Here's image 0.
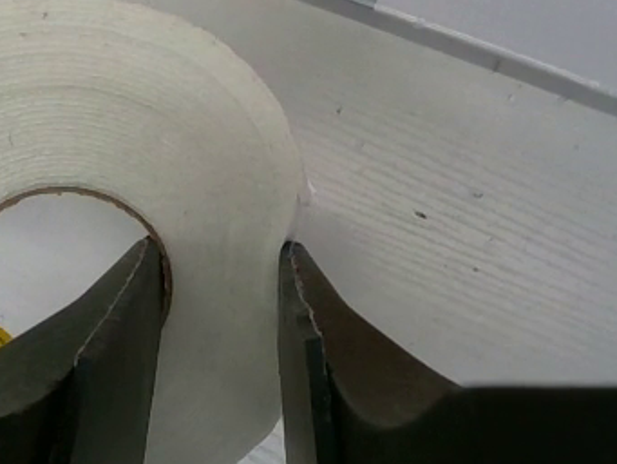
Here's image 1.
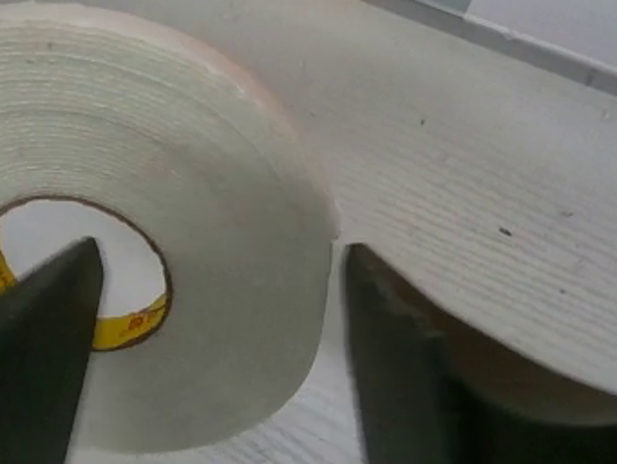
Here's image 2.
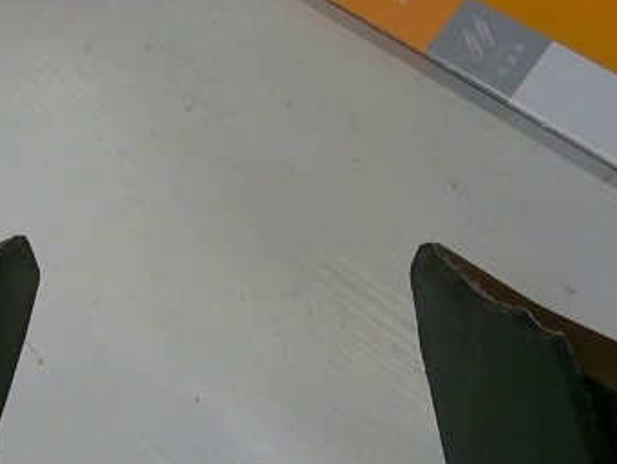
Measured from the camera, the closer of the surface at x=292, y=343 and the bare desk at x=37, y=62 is the surface at x=292, y=343.
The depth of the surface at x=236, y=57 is 333 millimetres.
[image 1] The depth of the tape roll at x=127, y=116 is 119 millimetres.
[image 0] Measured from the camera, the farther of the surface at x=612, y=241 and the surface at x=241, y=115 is the surface at x=612, y=241.
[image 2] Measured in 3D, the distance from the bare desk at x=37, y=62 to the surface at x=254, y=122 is 119 millimetres.
